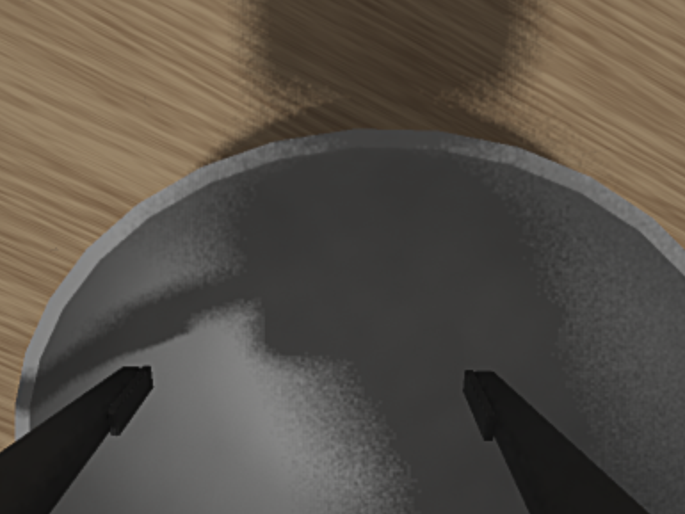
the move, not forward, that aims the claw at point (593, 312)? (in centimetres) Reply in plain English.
7.3 cm to the right and 1.3 cm up, roughly.
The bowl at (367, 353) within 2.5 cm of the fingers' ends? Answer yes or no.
No.
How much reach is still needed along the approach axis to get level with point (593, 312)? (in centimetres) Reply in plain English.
Point (593, 312) is 1.0 cm ahead.
